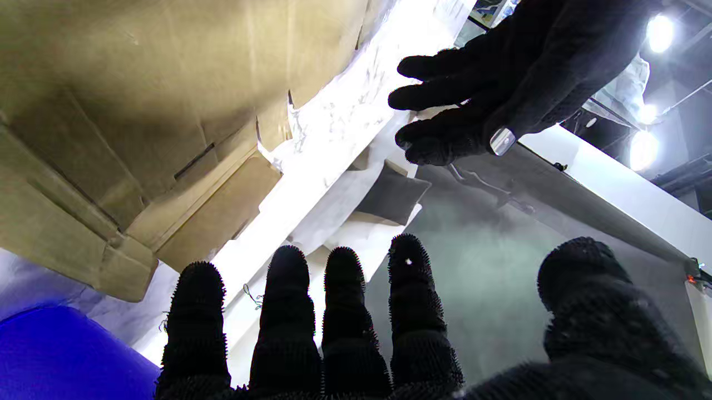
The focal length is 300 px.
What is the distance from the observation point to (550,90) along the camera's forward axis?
0.173 m

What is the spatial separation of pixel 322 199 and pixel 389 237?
0.210 m

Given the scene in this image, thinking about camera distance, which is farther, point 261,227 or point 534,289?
point 534,289

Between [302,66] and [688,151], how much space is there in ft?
14.199

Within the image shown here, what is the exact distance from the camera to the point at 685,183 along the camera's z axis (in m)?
2.694

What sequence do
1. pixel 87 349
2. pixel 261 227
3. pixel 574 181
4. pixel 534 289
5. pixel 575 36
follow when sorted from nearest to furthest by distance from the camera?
1. pixel 87 349
2. pixel 575 36
3. pixel 261 227
4. pixel 534 289
5. pixel 574 181

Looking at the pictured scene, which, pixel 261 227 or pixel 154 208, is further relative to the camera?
pixel 261 227

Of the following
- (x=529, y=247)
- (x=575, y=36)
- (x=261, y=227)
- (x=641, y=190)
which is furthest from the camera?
(x=641, y=190)

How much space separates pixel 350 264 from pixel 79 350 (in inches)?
4.86

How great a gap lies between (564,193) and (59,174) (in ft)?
4.365

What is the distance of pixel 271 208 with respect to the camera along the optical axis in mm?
339

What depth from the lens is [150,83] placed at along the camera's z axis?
120mm

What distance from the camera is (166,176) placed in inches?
6.29

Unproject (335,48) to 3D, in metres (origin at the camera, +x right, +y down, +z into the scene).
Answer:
(-0.011, -0.122, 0.239)

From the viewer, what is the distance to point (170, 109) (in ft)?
0.446

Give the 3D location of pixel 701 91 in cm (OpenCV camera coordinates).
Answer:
(385.1, -123.2, 323.7)

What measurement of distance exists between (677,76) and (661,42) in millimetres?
525

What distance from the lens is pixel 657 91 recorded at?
11.596 ft

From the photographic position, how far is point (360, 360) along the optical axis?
0.331ft

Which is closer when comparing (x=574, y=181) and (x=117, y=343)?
(x=117, y=343)

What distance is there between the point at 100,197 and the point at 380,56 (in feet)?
1.033

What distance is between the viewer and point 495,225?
945mm

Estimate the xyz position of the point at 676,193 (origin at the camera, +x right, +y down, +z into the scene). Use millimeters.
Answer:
(2950, -91, 2688)
